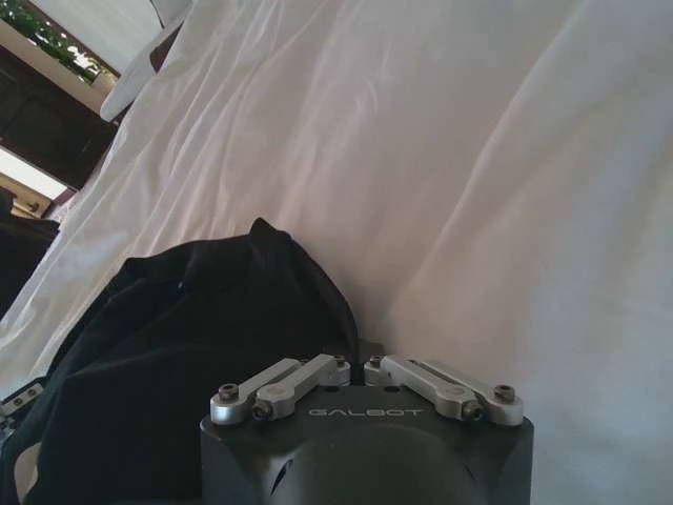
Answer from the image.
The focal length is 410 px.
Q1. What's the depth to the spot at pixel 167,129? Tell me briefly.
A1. That's 24.4 inches.

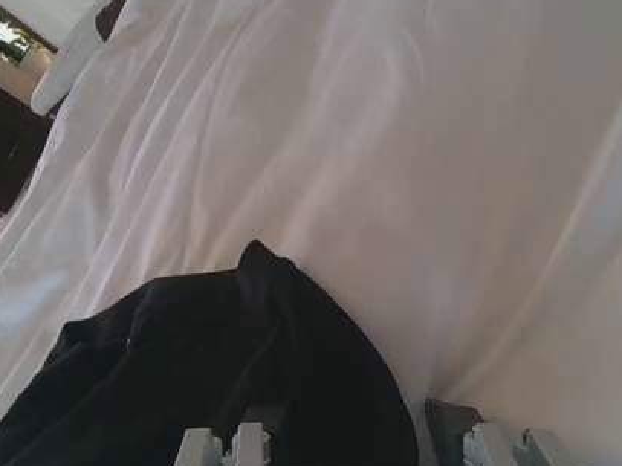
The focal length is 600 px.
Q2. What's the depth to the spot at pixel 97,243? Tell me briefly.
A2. That's 21.6 inches.

